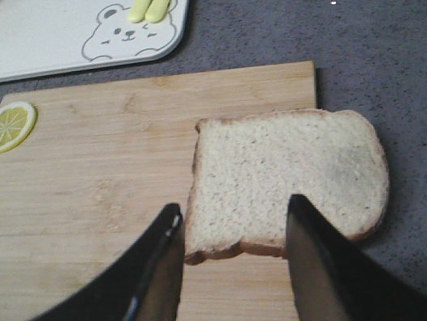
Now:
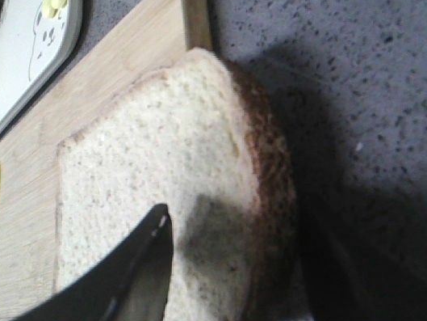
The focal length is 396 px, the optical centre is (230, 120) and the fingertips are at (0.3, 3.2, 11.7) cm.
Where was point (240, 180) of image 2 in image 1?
[376, 173]
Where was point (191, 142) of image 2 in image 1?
[343, 150]
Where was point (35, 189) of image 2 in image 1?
[112, 141]
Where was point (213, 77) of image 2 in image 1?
[361, 126]
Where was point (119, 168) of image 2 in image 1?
[276, 149]
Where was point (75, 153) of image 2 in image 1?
[221, 130]
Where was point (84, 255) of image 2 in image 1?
[231, 189]
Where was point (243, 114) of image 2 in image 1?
[381, 147]
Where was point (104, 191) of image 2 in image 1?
[258, 157]
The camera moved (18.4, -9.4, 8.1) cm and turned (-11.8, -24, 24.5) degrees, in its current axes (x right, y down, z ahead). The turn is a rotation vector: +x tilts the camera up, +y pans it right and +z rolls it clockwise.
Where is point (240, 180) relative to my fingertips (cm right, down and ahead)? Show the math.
Match in image 1: (376, 173)
Lens distortion: small
With the camera's turn undone = (376, 173) rotated by (11.8, 24, -24.5) degrees = (607, -34)
Parallax in x = 607 - 240 = 367 px
Pixels from centre = 607 - 230 = 377 px
Depth = (focal length * move right - pixels from centre * move ahead) / parallax = (396 * 18.4 - 377 * 8.1) / 367 = (7286.4 - 3053.7) / 367 = 4232.7 / 367 = 11.5 cm
Right of the camera = (x - centre x) * depth / focal length = (240 - 230) * 11.5 / 396 = 0.3 cm
Down from the camera = (y - centre y) * depth / focal length = (180 - 120) * 11.5 / 396 = 1.7 cm
Offset = (right, down, depth) - fingertips = (0.3, 1.7, 11.5) - (0.3, 3.2, 11.7) = (0.0, -1.5, -0.2) cm
If I closed now, would that point be between the fingertips? maybe
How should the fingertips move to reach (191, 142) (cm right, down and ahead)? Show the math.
Match in image 1: (343, 150)
Lens distortion: small
With the camera's turn undone = (343, 150) rotated by (11.8, 24, -24.5) degrees = (544, -40)
Parallax in x = 544 - 191 = 353 px
Pixels from centre = 544 - 230 = 314 px
Depth = (focal length * move right - pixels from centre * move ahead) / parallax = (396 * 18.4 - 314 * 8.1) / 353 = (7286.4 - 2543.4) / 353 = 4743 / 353 = 13.4 cm
Right of the camera = (x - centre x) * depth / focal length = (191 - 230) * 13.4 / 396 = -1.3 cm
Down from the camera = (y - centre y) * depth / focal length = (142 - 120) * 13.4 / 396 = 0.7 cm
Offset = (right, down, depth) - fingertips = (-1.3, 0.7, 13.4) - (0.3, 3.2, 11.7) = (-1.6, -2.5, 1.7) cm
If I closed now, would that point be between the fingertips? no
